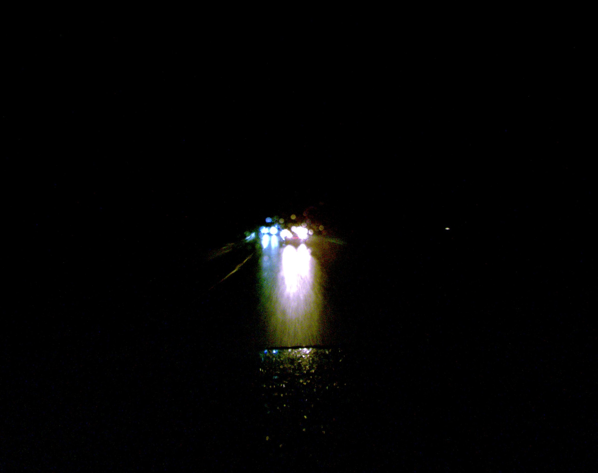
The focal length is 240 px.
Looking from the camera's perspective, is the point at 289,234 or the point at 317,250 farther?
the point at 289,234

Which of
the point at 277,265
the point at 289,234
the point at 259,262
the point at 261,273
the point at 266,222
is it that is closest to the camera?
the point at 261,273

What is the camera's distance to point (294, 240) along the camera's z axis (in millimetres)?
19759

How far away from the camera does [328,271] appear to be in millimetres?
8411

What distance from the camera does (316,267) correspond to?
9.15 m

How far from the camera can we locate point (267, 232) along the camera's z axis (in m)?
39.0

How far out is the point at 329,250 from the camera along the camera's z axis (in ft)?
46.5

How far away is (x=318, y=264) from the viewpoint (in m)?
9.95

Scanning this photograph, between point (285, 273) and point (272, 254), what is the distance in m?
5.14

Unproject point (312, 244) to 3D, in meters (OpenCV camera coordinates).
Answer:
(0.98, 0.64, 17.95)

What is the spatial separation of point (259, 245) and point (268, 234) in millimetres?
20403

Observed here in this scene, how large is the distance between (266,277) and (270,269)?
145 cm

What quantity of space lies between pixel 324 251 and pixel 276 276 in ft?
20.4

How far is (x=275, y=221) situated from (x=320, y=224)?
12.0 m

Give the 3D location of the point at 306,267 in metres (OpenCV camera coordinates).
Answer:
(0.27, 1.22, 9.22)

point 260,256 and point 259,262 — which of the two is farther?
point 260,256

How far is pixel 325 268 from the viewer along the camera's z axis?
899cm

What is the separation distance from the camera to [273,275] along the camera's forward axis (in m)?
8.25

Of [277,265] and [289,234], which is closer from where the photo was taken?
[277,265]

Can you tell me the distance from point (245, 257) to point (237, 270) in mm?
3506

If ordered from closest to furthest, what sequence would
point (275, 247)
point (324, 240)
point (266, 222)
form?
point (275, 247) < point (324, 240) < point (266, 222)

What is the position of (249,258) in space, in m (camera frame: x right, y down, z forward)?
(-2.49, 1.11, 12.08)

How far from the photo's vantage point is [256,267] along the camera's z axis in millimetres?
9823
